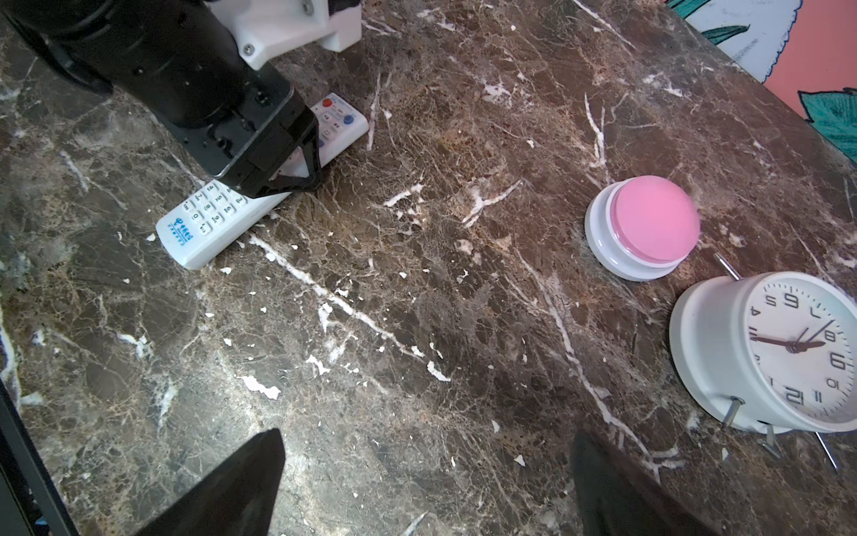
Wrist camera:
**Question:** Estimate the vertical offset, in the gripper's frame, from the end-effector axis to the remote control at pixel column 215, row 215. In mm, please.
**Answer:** The gripper should go 23 mm up.

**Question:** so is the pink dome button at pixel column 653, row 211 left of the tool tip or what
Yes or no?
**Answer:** No.

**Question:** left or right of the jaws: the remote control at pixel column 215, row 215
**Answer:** That's left.

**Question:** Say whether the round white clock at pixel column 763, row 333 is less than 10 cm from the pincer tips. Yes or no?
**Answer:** No.

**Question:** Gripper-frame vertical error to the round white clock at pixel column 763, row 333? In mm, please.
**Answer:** Move 42 mm down.

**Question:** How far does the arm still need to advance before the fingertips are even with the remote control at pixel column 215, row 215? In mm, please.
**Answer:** Around 171 mm forward.

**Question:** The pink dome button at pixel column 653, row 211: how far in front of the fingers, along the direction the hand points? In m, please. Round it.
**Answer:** Estimated 0.18 m.

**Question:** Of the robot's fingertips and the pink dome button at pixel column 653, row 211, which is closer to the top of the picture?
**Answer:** The pink dome button at pixel column 653, row 211 is nearer the top of the picture than the robot's fingertips.

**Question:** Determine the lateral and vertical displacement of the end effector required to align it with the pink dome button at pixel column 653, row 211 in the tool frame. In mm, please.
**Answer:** It's 189 mm right and 23 mm up.

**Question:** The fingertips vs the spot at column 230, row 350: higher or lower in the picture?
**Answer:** In the picture, the fingertips appear lower than the spot at column 230, row 350.

